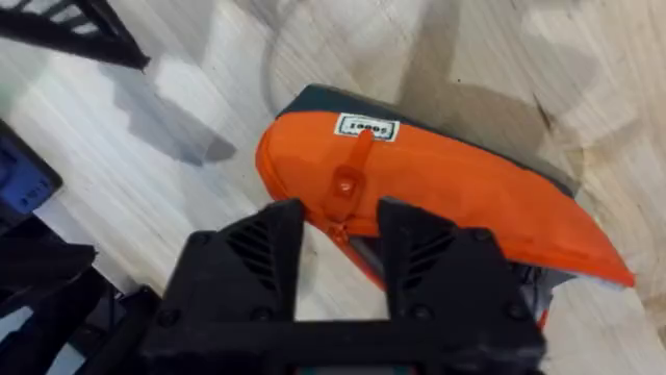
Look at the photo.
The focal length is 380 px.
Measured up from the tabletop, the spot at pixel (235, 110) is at 0.00 meters.
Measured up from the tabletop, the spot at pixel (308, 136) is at 0.05 meters.
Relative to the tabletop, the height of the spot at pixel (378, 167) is 0.07 meters.
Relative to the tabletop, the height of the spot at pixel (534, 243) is 0.10 meters.
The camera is 0.26 meters above the tabletop.
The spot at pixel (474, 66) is 0.00 meters above the tabletop.
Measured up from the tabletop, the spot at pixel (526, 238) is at 0.10 meters.
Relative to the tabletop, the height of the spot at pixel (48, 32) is 0.15 meters.
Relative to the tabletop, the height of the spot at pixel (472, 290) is 0.18 meters.
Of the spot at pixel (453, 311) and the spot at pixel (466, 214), the spot at pixel (453, 311) is higher.
